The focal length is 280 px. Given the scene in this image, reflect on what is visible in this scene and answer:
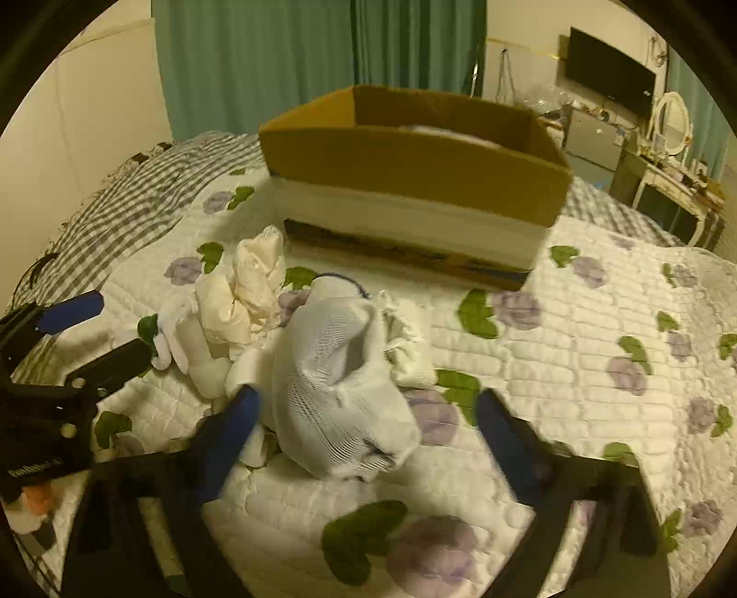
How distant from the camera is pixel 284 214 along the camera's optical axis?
223mm

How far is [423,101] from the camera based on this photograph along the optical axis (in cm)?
25.5

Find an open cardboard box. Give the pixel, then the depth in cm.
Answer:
(415,170), 15.6 cm

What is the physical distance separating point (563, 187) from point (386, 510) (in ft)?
0.645

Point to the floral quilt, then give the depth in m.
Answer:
(576,368), 0.163 m

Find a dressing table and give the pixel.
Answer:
(668, 175)

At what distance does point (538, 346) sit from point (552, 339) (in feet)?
0.053

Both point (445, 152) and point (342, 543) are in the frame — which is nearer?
point (342, 543)

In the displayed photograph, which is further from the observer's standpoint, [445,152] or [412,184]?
[412,184]

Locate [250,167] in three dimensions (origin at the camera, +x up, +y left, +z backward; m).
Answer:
(0.194, 0.161, -0.332)

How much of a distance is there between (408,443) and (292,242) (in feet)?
0.672

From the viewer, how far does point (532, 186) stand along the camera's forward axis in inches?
5.35

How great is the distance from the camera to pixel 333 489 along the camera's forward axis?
117 millimetres

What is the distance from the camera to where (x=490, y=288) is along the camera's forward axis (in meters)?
0.211

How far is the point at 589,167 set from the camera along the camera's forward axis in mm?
1128

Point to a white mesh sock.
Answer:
(336, 387)

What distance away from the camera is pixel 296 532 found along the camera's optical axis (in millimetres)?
100

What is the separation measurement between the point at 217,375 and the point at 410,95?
0.331m

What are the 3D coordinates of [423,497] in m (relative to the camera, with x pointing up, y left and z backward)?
(-0.090, -0.026, -0.112)

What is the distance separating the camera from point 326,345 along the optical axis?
0.344 feet

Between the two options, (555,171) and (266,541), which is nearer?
(266,541)
